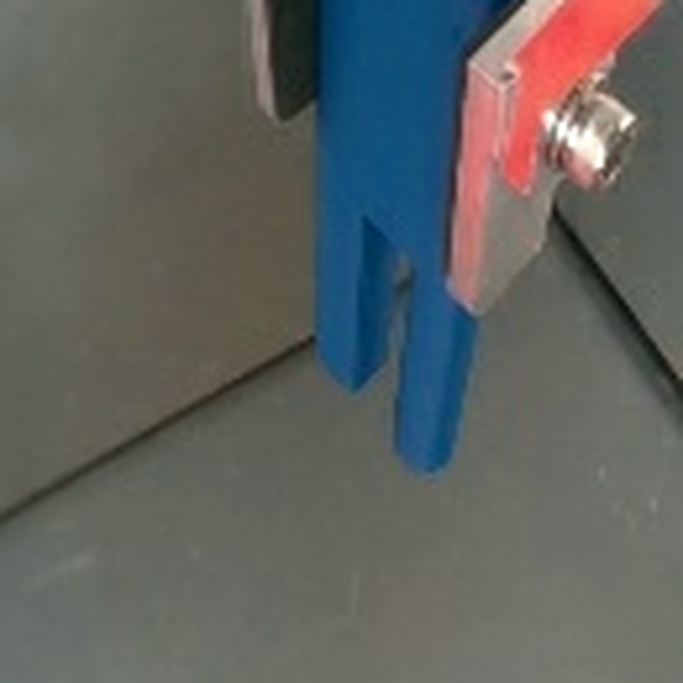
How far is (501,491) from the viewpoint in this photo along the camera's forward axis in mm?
371

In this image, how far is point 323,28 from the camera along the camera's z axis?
0.141m

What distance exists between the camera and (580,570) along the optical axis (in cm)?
35.6

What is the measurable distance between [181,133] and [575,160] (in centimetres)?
26.8

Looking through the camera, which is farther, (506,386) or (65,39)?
(506,386)

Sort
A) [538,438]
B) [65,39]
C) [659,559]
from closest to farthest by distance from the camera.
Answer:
[65,39] < [659,559] < [538,438]

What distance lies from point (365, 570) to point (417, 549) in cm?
2.4

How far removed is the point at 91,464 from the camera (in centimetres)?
36.1

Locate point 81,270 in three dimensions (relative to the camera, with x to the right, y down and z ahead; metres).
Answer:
(-0.109, -0.022, 0.346)

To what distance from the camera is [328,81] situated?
0.481ft

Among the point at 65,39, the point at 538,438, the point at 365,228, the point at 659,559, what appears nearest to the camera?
the point at 365,228

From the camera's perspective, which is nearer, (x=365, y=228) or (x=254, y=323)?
(x=365, y=228)

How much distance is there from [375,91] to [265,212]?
0.241 m

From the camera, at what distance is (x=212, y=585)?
1.132 ft

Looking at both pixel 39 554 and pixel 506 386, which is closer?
pixel 39 554

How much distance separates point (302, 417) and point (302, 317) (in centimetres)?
3.6

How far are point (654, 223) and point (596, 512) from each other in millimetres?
116

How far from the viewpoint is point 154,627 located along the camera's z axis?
13.23 inches

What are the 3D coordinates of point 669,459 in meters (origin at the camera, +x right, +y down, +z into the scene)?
(0.154, 0.042, 0.382)

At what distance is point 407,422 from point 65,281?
0.208 metres

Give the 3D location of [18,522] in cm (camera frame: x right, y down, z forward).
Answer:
(-13.8, 5.8, 35.3)

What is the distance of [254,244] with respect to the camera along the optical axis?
0.375m

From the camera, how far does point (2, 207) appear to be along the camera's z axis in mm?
331
